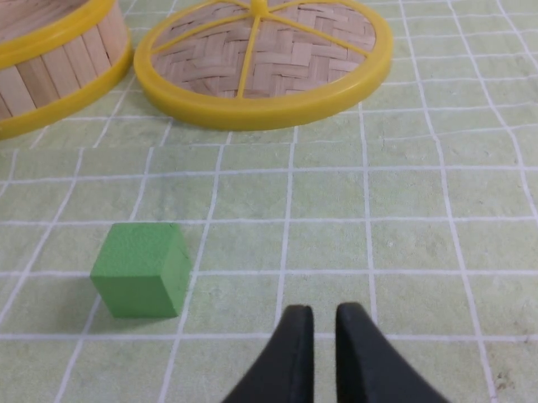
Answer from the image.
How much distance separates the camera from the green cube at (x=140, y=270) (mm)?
I'd say 234 millimeters.
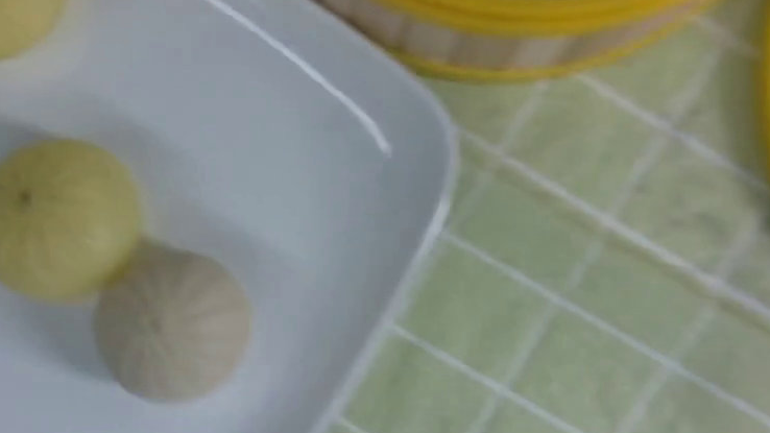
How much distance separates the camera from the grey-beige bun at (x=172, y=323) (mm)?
I'd say 308 millimeters.
